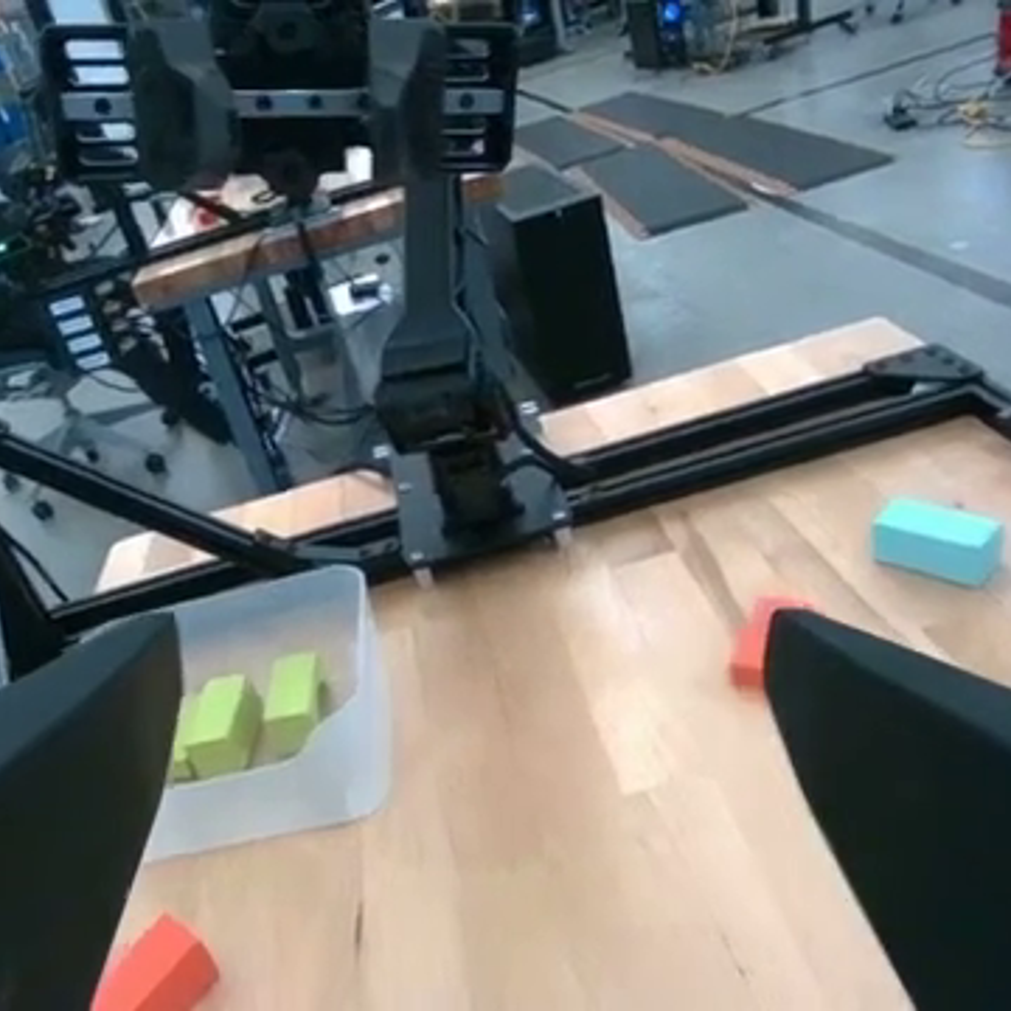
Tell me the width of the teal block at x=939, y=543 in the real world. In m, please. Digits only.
0.041
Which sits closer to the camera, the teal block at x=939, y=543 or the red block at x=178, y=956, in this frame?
red block
